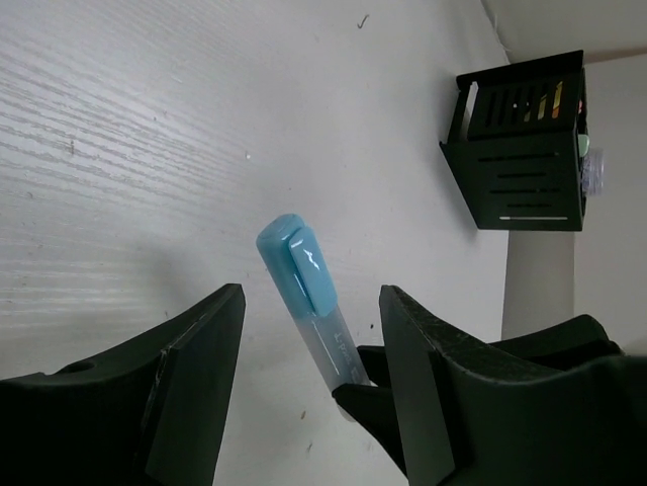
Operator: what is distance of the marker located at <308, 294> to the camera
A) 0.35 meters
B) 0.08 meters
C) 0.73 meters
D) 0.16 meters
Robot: D
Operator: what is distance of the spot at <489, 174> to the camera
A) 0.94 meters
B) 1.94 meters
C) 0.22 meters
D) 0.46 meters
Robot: D
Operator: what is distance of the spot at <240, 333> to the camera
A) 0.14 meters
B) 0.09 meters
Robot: A
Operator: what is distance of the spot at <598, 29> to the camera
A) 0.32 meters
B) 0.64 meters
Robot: B
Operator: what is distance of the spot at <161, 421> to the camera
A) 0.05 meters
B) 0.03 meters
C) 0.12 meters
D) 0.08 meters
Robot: D
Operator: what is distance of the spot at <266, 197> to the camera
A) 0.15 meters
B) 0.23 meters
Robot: B
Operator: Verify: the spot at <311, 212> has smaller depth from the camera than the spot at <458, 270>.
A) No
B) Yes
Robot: B
